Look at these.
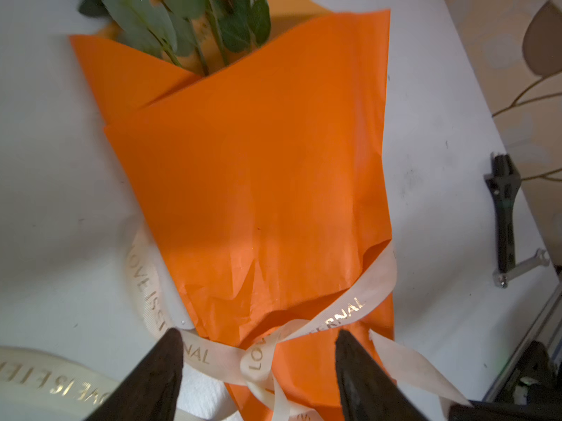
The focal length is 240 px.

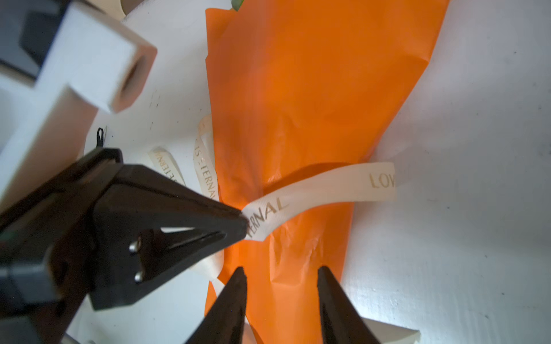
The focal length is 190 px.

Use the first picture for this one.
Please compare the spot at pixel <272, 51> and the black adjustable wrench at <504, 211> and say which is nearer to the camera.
The spot at pixel <272, 51> is in front.
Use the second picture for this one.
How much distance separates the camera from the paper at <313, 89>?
Maybe 139 mm.
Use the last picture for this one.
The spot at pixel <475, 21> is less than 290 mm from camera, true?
Yes.
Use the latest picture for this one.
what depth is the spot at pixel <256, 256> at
About 164 mm.
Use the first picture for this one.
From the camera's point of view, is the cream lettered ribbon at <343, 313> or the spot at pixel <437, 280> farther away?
The spot at pixel <437, 280> is more distant.
